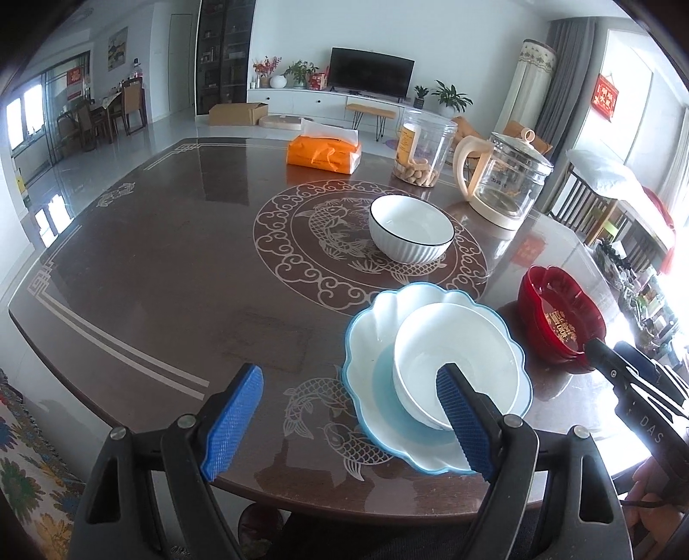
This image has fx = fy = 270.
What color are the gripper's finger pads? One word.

Blue

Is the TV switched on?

No, the TV screen is dark.

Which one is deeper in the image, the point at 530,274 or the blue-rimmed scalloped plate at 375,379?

point at 530,274

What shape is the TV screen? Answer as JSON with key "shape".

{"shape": "rectangle"}

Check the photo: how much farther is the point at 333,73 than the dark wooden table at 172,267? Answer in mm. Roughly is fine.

1768

